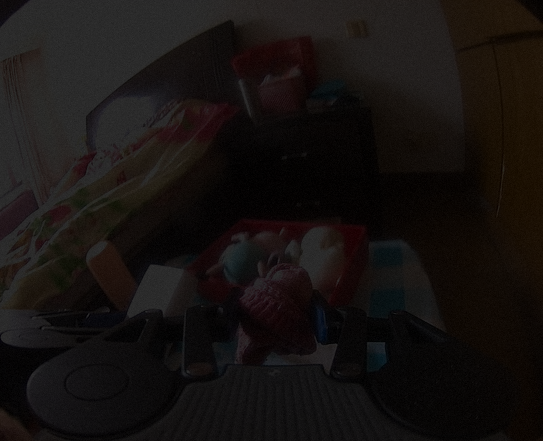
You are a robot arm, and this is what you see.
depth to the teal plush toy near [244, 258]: 15.3 in.
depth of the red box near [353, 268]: 14.0 in.
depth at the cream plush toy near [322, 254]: 14.2 in.
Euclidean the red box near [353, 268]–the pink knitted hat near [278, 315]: 10.7 in.
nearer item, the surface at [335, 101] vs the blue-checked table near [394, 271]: The blue-checked table near [394, 271].
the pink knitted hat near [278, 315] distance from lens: 4.2 in.
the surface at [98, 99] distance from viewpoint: 56.1 in.
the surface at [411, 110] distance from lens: 35.2 in.
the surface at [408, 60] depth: 30.3 in.
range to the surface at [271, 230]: 20.3 in.
